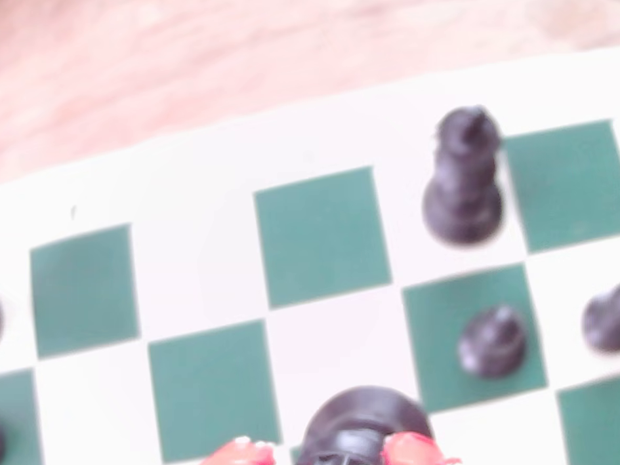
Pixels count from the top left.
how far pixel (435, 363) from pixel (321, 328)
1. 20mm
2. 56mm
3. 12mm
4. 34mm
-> 4
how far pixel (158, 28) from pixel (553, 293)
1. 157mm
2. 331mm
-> 1
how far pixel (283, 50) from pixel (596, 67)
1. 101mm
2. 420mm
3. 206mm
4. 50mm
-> 1
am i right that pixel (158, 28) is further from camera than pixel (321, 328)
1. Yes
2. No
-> 1
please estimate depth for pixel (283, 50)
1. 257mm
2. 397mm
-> 1
